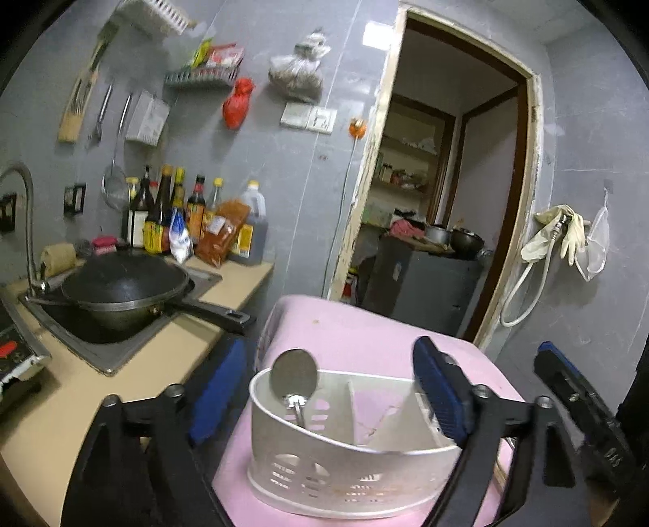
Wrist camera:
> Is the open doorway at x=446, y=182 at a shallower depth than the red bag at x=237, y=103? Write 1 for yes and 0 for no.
0
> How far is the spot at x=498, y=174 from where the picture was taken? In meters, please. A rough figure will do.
about 1.16 m
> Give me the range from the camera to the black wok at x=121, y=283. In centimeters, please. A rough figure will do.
about 33 cm
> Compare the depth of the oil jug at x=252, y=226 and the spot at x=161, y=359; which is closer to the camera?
the spot at x=161, y=359
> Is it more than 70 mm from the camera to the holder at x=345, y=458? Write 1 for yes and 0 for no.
1
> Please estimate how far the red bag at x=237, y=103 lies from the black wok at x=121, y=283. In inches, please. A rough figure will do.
about 25 in
